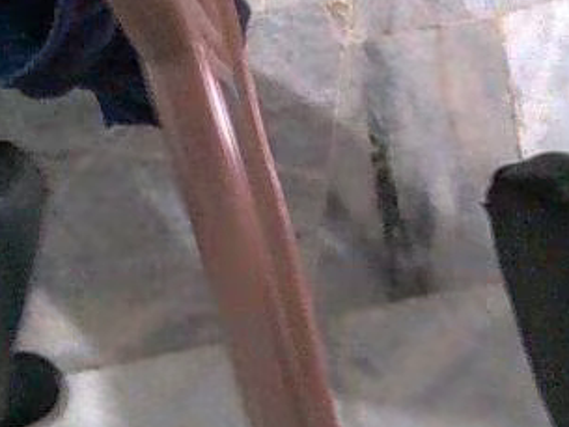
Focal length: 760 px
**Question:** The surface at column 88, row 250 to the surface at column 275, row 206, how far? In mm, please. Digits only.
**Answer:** 562

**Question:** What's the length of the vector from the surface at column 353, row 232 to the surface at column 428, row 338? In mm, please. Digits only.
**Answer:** 128

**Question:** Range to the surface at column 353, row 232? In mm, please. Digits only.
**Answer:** 748

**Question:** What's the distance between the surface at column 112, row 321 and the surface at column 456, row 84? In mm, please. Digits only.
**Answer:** 423

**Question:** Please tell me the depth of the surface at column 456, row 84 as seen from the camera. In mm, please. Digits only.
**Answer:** 788

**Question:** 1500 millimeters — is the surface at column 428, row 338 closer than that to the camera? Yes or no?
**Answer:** yes

